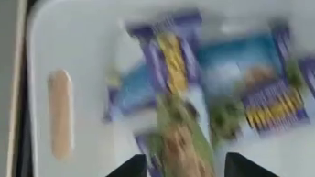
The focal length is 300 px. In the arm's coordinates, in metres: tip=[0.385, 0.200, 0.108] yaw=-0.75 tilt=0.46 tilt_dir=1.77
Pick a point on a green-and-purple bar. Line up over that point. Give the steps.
Green-and-purple bar: pixel (181, 155)
Where the gripper would land: (227, 136)
Offset right in the picture ≈ -0.027 m
Offset up in the picture ≈ -0.013 m
Picture right, in the arm's axes = (cos(yaw), sin(yaw)) = (cos(-0.75), sin(-0.75)) = (0.732, -0.682)
Picture up, in the arm's axes = (-sin(yaw), cos(yaw)) = (0.682, 0.732)
Move = offset right × picture right + offset up × picture up = -0.027 × (0.732, -0.682) + (-0.013) × (0.682, 0.732) = (-0.029, 0.009) m
New position = tip + move = (0.385, 0.200) + (-0.029, 0.009) = (0.356, 0.209) m
Length of the move = √((-0.029)² + 0.009²) = 0.030 m
Lined up to begin with (within 0.02 m)? 0.030 ≥ 0.02, so no
